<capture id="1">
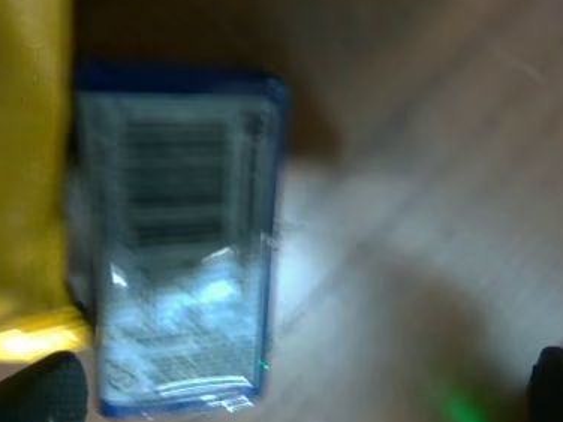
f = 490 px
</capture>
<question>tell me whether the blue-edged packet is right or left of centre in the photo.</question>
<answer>Left</answer>
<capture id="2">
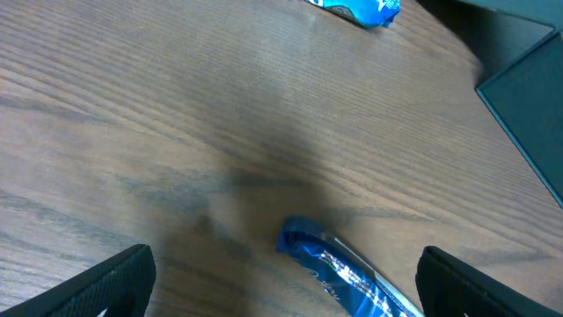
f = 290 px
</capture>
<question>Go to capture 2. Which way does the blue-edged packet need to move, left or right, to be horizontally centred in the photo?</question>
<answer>Left</answer>
